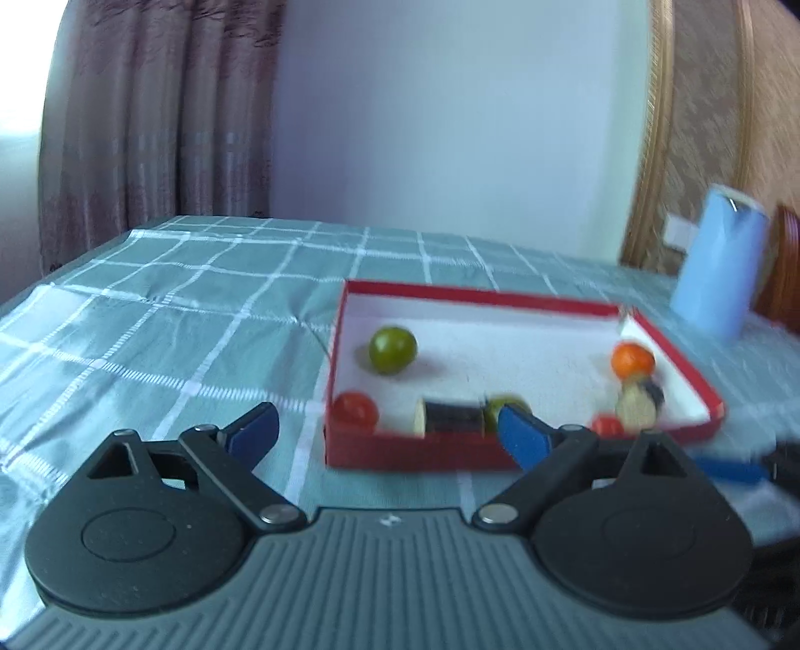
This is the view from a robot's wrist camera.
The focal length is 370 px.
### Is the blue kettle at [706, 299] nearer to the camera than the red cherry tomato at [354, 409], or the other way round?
The red cherry tomato

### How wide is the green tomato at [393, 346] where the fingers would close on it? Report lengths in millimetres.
34mm

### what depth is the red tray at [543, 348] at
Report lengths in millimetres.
324mm

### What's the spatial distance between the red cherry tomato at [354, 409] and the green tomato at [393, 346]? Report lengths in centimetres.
6.9cm

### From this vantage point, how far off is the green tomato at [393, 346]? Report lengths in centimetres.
25.7cm

